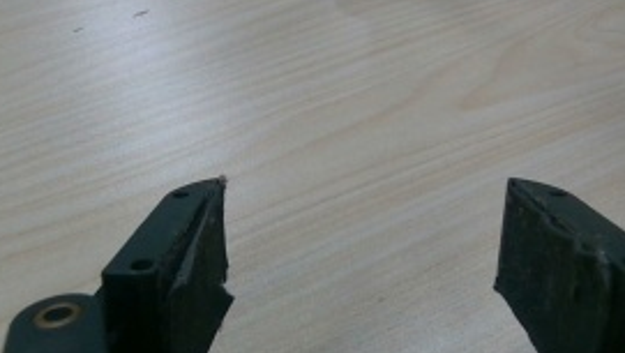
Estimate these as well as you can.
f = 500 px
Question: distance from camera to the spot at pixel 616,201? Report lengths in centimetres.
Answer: Roughly 14.6 centimetres from the viewpoint.

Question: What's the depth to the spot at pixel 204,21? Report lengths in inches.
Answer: Roughly 9.5 inches from the viewpoint.

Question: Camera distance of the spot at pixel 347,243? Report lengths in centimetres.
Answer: About 14.0 centimetres.

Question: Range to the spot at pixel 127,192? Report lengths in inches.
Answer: About 6.2 inches.

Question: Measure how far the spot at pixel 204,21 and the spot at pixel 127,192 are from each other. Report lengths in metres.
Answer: Estimated: 0.115 metres.

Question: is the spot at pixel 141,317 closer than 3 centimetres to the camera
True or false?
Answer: False

